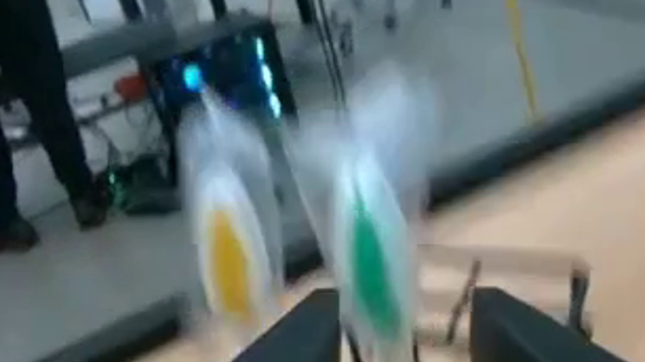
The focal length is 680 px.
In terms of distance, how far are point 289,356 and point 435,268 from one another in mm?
327

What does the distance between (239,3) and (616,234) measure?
3258 mm

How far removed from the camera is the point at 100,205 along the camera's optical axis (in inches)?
96.40

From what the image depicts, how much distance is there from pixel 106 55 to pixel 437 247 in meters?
2.29

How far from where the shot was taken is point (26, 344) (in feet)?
6.26

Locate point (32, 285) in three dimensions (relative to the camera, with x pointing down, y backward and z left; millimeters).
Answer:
(332, -2174, 917)

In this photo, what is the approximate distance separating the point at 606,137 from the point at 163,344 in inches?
13.03

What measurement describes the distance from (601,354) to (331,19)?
11.983 feet

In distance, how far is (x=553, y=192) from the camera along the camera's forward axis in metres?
0.44

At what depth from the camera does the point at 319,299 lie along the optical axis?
0.10m

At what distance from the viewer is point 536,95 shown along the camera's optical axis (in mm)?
2518

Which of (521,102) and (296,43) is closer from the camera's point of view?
(521,102)

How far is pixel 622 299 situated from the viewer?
0.34 m

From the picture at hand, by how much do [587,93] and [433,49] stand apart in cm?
91.6

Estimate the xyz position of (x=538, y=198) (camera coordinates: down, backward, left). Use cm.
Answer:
(1.2, -43.6, -13.9)

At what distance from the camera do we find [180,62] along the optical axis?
237.2cm

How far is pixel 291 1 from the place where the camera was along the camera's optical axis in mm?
3562

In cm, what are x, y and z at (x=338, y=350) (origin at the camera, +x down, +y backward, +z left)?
(2.3, -9.2, -0.2)

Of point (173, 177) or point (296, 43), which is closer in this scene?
point (173, 177)

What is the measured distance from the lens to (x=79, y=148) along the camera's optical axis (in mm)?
2356

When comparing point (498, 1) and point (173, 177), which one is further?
point (498, 1)

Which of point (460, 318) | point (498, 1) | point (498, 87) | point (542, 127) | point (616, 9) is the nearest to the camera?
point (460, 318)

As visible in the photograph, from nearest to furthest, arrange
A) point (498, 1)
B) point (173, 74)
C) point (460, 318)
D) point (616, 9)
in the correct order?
1. point (460, 318)
2. point (173, 74)
3. point (616, 9)
4. point (498, 1)
